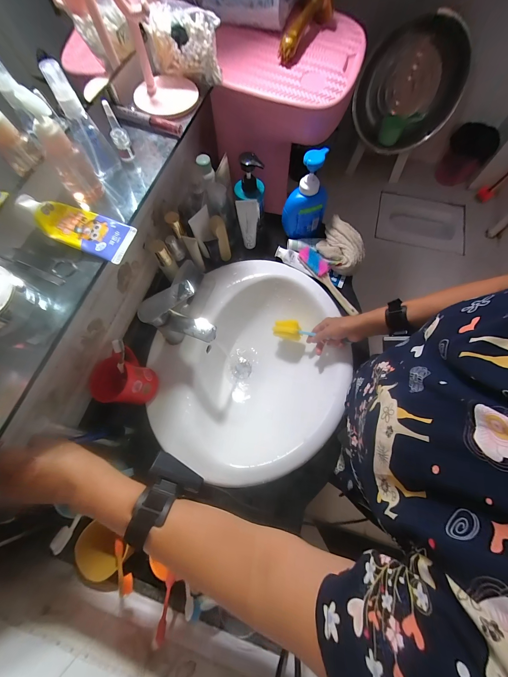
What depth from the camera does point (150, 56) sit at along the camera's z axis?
39.7 cm

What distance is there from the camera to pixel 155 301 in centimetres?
47.0

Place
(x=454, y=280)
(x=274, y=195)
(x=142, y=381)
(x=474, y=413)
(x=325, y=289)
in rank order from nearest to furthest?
(x=474, y=413) → (x=142, y=381) → (x=325, y=289) → (x=274, y=195) → (x=454, y=280)

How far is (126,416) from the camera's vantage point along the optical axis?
533 millimetres

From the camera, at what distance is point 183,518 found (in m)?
0.272

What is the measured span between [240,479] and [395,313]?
43.7 centimetres

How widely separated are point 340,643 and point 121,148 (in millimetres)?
542

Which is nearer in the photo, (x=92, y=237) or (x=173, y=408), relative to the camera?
(x=92, y=237)

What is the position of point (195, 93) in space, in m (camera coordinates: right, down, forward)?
(-0.094, -0.396, 0.402)

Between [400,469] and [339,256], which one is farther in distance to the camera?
[339,256]

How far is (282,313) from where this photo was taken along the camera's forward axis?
0.718m

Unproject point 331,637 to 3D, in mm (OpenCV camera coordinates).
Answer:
(51, 197, 164)

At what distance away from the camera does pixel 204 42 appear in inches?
14.36

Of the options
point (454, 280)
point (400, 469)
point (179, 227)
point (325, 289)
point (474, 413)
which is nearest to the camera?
point (474, 413)

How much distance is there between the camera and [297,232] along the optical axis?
674 millimetres

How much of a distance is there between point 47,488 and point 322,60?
828mm

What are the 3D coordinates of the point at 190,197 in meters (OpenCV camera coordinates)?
(-0.161, -0.362, 0.639)

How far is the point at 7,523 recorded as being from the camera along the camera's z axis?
1.165ft

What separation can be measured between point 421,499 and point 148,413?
1.632 feet

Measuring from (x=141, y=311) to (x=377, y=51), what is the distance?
182.3 centimetres

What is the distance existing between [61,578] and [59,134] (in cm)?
61.2

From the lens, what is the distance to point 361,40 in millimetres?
508

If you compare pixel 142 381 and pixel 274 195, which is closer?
pixel 142 381
